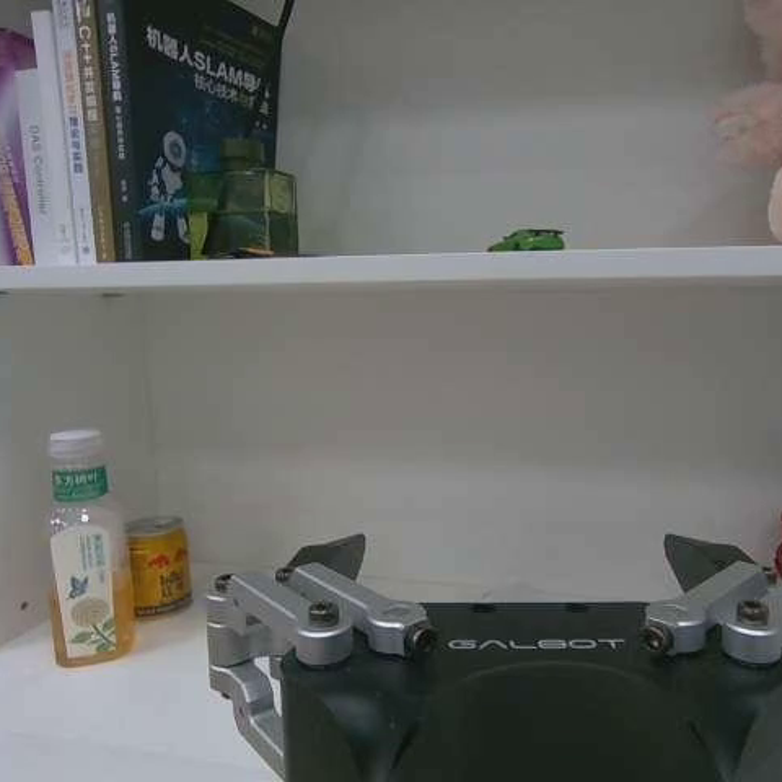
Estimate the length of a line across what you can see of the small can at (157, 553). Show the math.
True span ≈ 9.6 cm
Endpoints: (154, 517), (164, 612)
Span in the image = √((164 − 154)² + (612 − 517)²) = 96 px
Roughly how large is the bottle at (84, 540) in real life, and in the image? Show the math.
True span ≈ 20.6 cm
Endpoints: (74, 430), (97, 662)
Span in the image = √((97 − 74)² + (662 − 430)²) = 233 px
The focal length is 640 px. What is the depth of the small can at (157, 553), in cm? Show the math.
Distance from the camera = focal length × true span / span in the image = 640 × 9.6 / 96 = 64.0 cm
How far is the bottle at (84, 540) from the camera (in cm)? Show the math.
Distance from the camera = focal length × true span / span in the image = 640 × 20.6 / 233 = 56.6 cm
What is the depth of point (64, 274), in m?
0.502
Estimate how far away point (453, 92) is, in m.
0.647
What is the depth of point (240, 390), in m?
0.747
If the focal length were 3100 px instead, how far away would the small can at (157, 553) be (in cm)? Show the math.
Distance from the camera = focal length × true span / span in the image = 3100 × 9.6 / 96 = 310.0 cm
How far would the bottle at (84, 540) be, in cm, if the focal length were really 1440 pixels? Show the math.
Distance from the camera = focal length × true span / span in the image = 1440 × 20.6 / 233 = 127.3 cm
